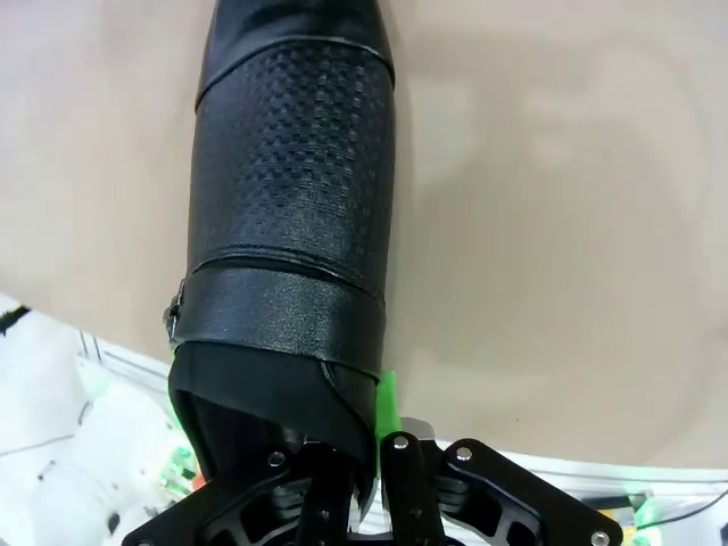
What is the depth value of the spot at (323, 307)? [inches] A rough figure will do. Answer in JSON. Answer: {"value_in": 4}
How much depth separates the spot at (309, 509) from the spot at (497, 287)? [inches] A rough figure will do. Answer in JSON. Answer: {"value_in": 4}
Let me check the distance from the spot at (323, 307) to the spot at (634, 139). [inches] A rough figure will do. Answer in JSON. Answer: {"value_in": 6}
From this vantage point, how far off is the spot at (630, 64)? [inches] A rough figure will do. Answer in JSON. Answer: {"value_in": 5}
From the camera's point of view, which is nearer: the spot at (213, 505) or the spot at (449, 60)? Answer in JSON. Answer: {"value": "spot at (213, 505)"}
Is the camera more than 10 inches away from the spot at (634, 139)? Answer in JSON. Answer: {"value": false}
